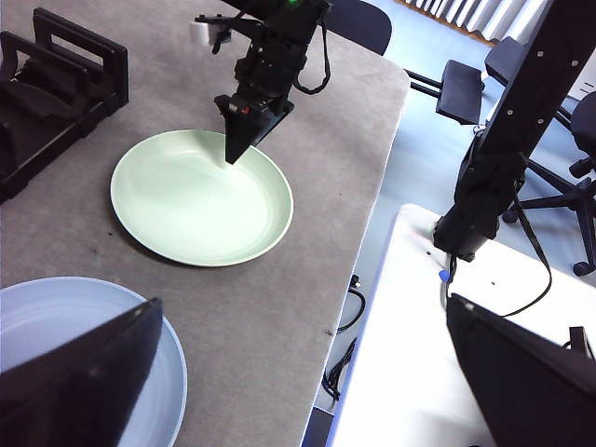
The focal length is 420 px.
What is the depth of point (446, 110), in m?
1.496
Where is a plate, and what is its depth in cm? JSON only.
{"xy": [199, 209], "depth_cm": 48.8}
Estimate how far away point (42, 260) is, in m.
0.400
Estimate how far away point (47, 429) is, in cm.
8.1
